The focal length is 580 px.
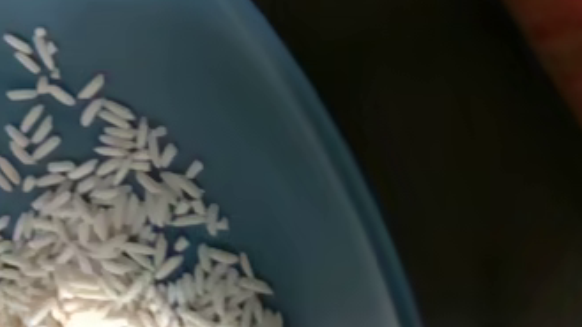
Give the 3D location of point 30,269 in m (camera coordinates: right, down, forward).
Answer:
(-0.052, 0.021, 0.111)

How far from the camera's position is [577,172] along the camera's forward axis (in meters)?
0.098

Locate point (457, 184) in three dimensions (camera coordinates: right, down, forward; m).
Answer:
(0.029, 0.004, 0.101)

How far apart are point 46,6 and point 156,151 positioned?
0.106 ft

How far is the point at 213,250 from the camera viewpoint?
105mm

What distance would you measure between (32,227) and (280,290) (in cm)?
5.0

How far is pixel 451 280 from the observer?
0.341 feet

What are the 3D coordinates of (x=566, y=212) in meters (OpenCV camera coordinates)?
(0.046, 0.008, 0.099)

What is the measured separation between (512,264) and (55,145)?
86mm

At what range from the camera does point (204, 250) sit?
0.345 feet

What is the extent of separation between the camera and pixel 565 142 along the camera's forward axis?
97mm

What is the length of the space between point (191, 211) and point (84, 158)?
2.3 centimetres

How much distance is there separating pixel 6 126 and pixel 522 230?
0.318 feet

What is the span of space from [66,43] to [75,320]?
2.10 inches

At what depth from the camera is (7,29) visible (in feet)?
0.346

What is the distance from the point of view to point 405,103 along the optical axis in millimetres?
101

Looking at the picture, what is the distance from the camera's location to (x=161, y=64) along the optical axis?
0.099 meters

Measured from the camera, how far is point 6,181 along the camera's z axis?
0.361 ft
